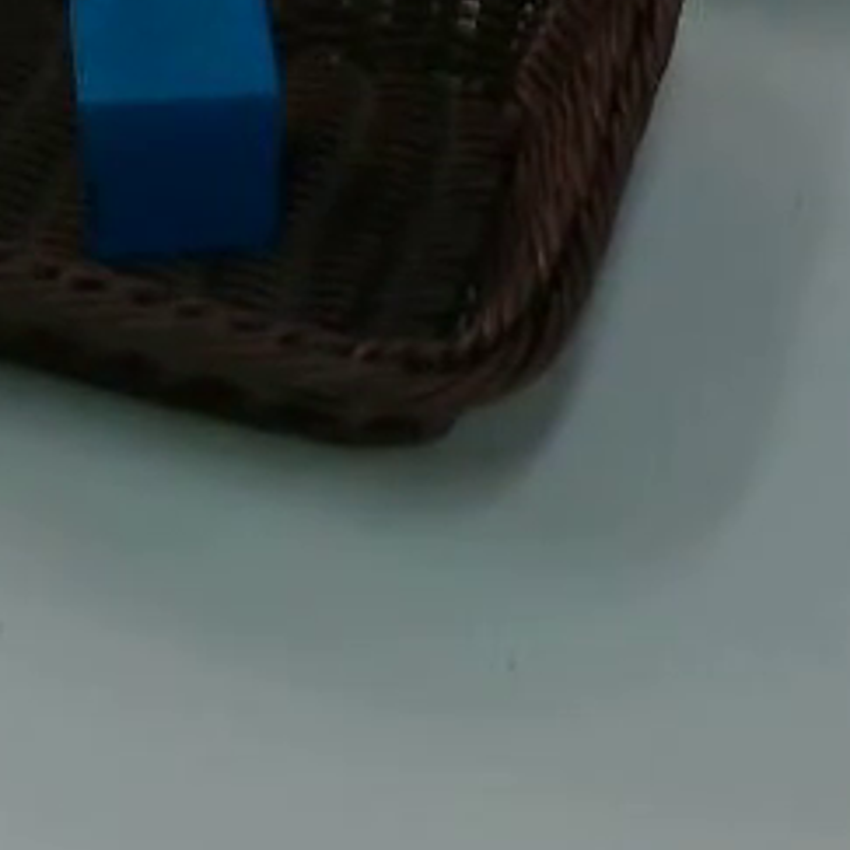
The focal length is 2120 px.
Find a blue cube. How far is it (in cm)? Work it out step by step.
Location: (180, 89)
Opposite edges: (77, 124), (280, 109)
Span in the image = √((280 - 77)² + (124 - 109)²) = 204 px
Real span ≈ 4.9 cm
Depth = focal length · real span / span in the image = 2120 · 4.9 / 204 = 50.9 cm
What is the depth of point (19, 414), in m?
0.525
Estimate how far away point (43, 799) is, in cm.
45.0
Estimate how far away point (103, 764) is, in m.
0.456
